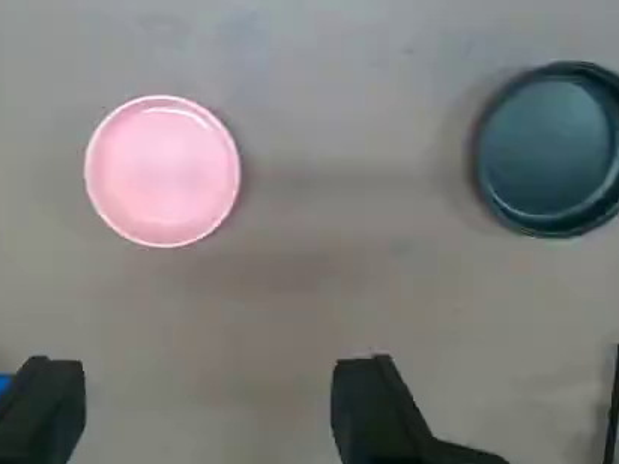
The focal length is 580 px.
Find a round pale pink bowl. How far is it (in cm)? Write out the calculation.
Pixel: (163, 171)
Endpoints: (84, 171), (241, 171)
Size in the image = 241 - 84 = 157 px
True size ≈ 13.7 cm
Depth = focal length × true size / size in the image = 580 × 13.7 / 157 = 50.6 cm
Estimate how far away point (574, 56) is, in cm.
53.9
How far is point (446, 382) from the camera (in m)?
0.602
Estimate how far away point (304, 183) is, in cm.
56.3
